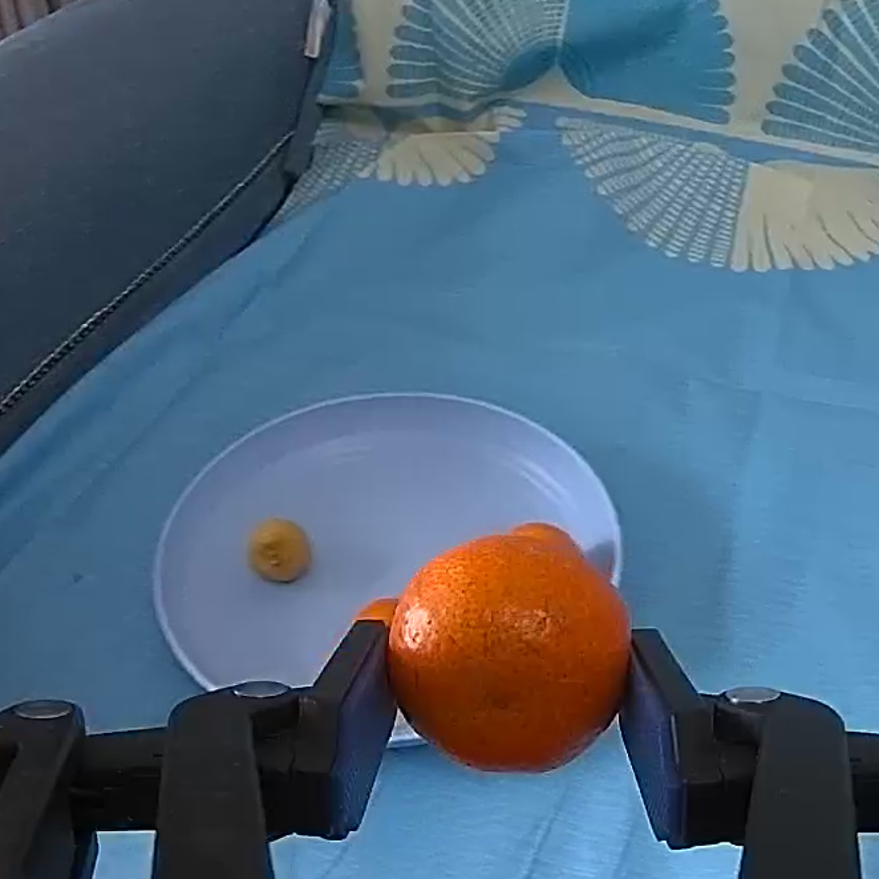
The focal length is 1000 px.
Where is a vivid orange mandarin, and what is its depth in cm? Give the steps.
Location: (509, 669)
Edges: (401, 708), (620, 599)
Span in the image = √((620 - 401)² + (708 - 599)²) = 245 px
Actual span ≈ 3.1 cm
Depth = focal length × actual span / span in the image = 1000 × 3.1 / 245 = 12.7 cm
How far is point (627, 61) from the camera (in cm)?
67.4
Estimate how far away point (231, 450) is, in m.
0.44
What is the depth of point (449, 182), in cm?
66.0
